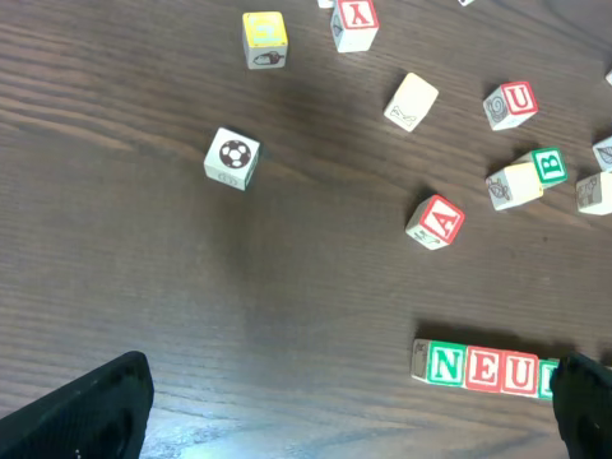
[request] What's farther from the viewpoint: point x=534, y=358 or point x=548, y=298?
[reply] point x=548, y=298
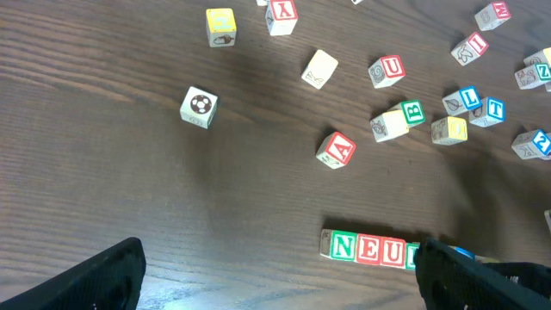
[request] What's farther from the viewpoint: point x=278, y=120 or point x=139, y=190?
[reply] point x=278, y=120
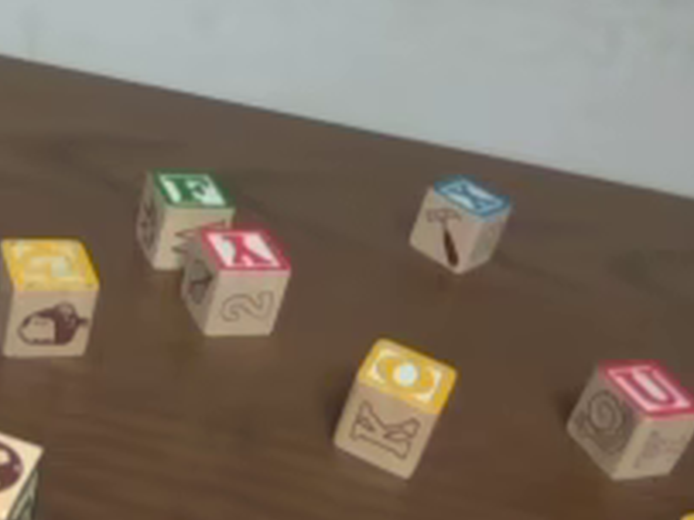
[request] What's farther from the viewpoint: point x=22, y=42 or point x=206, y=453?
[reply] point x=22, y=42
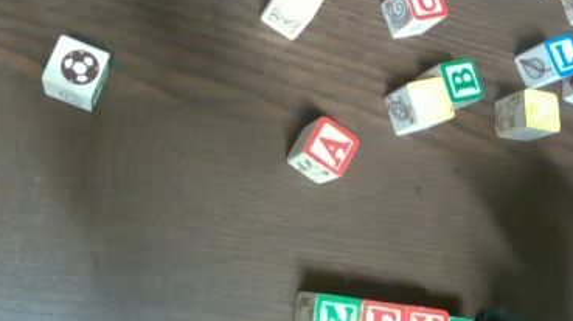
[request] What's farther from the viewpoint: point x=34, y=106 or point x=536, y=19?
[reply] point x=536, y=19
